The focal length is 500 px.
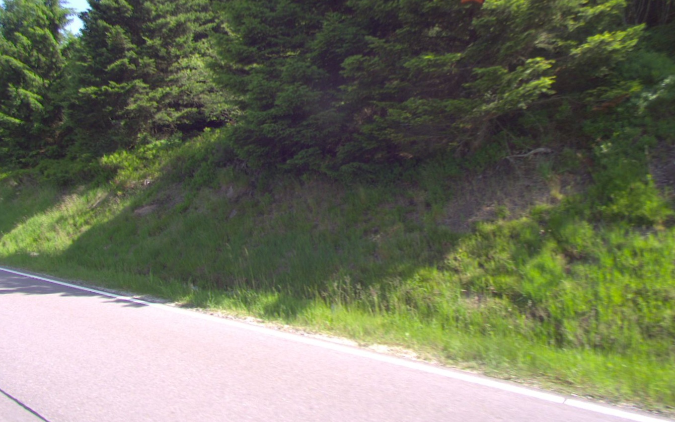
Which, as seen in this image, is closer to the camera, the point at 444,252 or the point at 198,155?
the point at 444,252

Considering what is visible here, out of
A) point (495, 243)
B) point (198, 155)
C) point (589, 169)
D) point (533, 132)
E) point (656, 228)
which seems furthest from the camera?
point (198, 155)

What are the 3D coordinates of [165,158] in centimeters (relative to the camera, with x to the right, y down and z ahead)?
(-568, -169, 1582)

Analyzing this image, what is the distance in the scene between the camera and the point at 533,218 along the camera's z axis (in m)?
7.80

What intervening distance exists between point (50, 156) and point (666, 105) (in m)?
28.8

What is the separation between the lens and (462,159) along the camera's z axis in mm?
9373

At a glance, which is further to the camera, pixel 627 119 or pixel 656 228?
pixel 627 119

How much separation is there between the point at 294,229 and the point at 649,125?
6.30 m

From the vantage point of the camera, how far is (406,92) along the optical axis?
911 cm

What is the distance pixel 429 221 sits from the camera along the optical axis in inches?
343

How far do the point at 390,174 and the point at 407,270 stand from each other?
2785 millimetres

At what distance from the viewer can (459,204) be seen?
28.7 feet

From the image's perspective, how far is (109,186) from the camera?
17.8 metres

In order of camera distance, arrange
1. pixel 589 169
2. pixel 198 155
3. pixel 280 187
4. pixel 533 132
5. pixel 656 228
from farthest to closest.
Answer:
pixel 198 155, pixel 280 187, pixel 533 132, pixel 589 169, pixel 656 228

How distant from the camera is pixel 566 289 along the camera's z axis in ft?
21.4

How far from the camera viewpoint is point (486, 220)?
814 cm

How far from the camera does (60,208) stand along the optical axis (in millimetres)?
18268

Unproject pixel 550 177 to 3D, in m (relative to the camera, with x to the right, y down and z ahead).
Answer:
(3.41, -0.53, 8.35)

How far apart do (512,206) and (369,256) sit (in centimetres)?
243

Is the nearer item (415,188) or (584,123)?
(584,123)

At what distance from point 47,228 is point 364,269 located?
45.1 ft

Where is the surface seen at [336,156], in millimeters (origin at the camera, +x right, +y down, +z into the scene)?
(-46, -1224, 11365)

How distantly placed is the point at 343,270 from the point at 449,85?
3.94 m
